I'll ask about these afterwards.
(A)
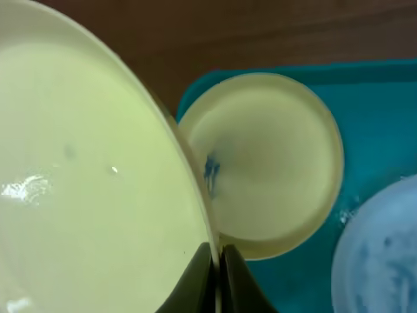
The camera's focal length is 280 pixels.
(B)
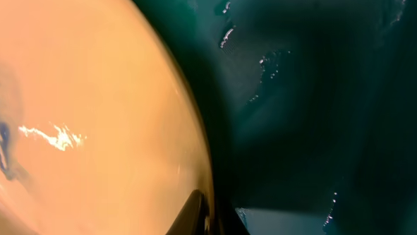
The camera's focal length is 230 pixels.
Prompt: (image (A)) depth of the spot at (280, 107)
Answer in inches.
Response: 10.8 inches

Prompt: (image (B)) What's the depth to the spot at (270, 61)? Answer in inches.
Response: 3.0 inches

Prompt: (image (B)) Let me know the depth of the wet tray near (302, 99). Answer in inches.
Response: 3.0 inches

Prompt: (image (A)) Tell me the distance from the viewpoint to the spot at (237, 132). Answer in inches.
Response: 11.7 inches

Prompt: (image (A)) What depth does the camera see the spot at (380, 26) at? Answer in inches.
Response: 10.0 inches

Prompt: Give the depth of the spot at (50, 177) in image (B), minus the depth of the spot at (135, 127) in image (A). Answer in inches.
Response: 1.1 inches

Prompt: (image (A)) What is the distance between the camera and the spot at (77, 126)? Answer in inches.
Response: 4.2 inches

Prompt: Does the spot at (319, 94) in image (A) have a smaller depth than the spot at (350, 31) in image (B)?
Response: no

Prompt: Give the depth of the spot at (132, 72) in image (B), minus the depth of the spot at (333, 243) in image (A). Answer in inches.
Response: -5.7 inches

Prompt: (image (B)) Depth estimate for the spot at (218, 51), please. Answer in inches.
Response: 3.2 inches

